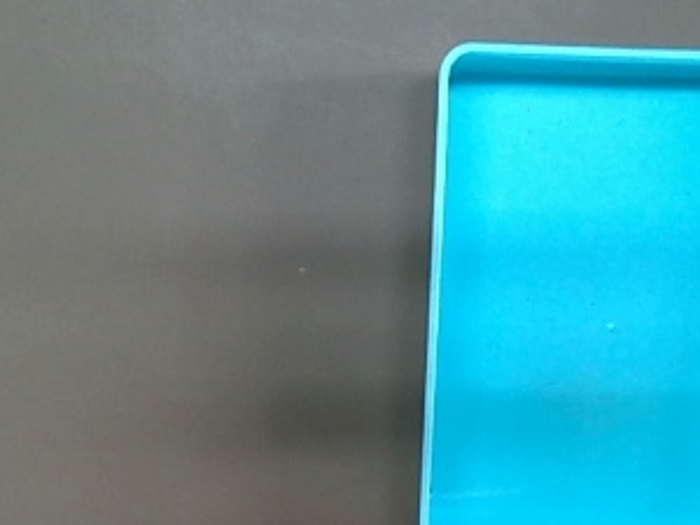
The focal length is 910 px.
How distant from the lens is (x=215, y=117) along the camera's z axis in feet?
1.75

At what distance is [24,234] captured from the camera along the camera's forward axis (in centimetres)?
54.9

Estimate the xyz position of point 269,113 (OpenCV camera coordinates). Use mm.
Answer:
(-46, -85, 533)

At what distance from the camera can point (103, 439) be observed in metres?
0.57

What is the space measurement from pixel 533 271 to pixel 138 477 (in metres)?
0.28

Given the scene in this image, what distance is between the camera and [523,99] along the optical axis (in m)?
0.53

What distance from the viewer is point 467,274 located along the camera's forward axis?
0.55 metres

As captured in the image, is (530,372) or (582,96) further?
(530,372)

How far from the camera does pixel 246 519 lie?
58.2 centimetres

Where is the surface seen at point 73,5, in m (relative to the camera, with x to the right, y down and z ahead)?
(-0.155, -0.143, 0.524)

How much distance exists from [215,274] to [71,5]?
17.1 cm

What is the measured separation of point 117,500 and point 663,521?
1.179 ft

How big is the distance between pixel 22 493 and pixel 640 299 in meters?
0.41

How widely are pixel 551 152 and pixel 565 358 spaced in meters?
0.13

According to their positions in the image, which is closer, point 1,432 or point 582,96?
point 582,96

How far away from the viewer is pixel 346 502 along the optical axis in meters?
0.58

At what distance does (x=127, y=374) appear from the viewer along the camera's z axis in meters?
0.56

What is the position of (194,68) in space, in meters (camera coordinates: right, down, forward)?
(-0.088, -0.109, 0.529)

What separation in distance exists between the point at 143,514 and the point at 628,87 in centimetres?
40.0

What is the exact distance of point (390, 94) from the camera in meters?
0.53
